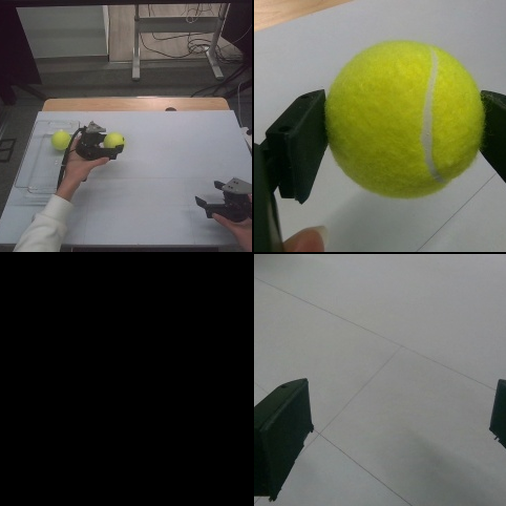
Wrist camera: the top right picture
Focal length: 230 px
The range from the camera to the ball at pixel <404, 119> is 8.3 cm.
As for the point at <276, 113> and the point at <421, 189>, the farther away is the point at <276, 113>.
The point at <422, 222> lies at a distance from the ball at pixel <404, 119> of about 13.5 cm.
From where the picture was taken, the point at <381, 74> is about 8.6 cm away.
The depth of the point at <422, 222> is 18.7 cm.
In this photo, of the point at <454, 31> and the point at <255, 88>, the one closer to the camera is the point at <255, 88>.
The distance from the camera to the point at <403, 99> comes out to 8.3 cm.
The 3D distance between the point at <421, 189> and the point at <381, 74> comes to 4.9 cm.
